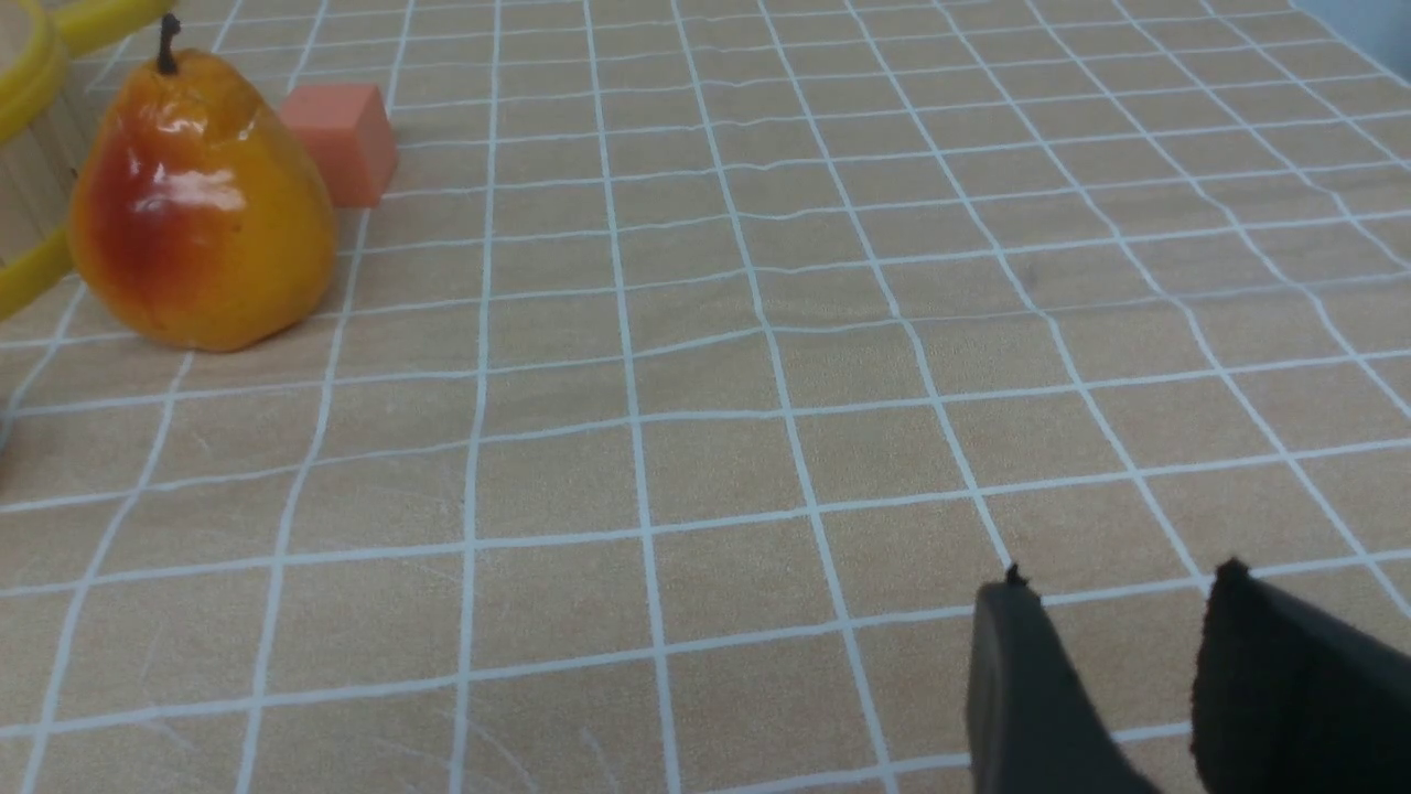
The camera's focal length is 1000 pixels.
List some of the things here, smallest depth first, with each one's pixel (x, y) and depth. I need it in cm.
- red and yellow pear: [198, 221]; 29.7 cm
- yellow rimmed container: [47, 125]; 35.6 cm
- pink block: [346, 129]; 37.5 cm

